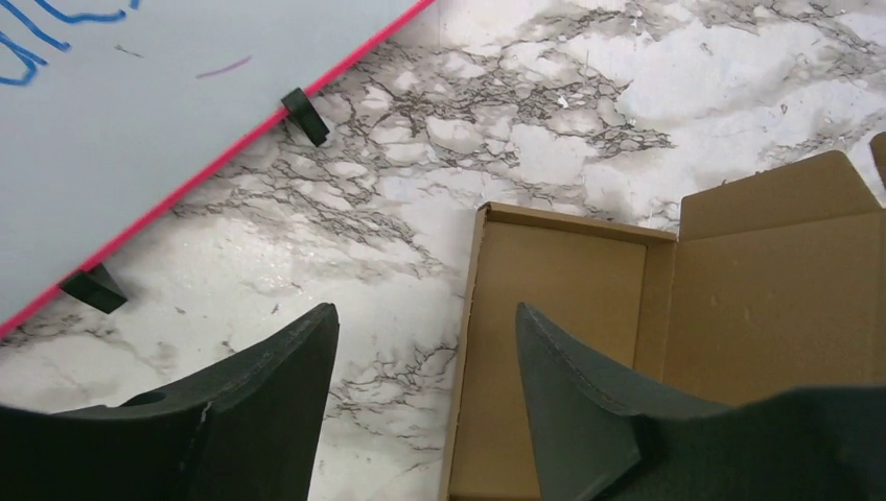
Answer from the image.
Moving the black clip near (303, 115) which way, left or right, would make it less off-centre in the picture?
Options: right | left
right
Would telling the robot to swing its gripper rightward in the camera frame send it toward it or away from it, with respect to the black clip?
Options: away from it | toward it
away from it
